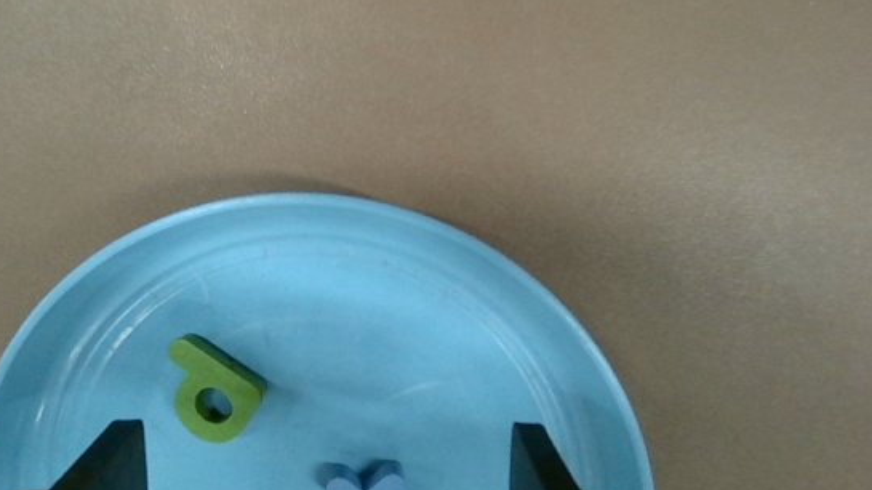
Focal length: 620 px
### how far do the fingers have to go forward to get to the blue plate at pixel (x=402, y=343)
29mm

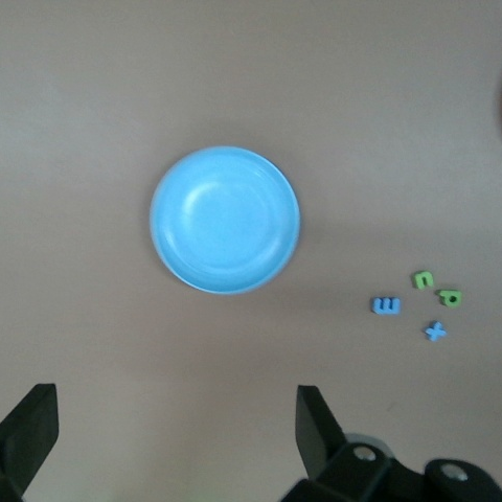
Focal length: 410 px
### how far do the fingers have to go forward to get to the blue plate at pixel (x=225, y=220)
415mm

